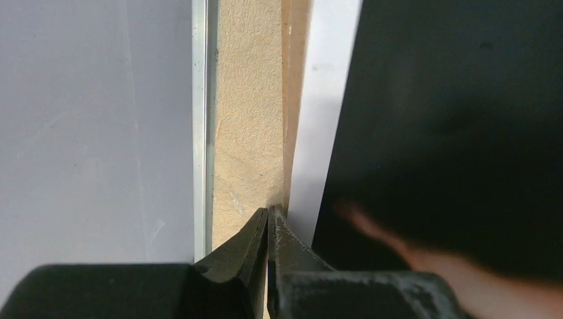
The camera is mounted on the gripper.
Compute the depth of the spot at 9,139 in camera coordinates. 118mm
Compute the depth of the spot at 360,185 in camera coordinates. 118mm
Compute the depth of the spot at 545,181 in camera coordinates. 89mm
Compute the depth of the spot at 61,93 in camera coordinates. 130mm
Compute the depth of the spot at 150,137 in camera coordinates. 182mm
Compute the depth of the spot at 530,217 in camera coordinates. 94mm
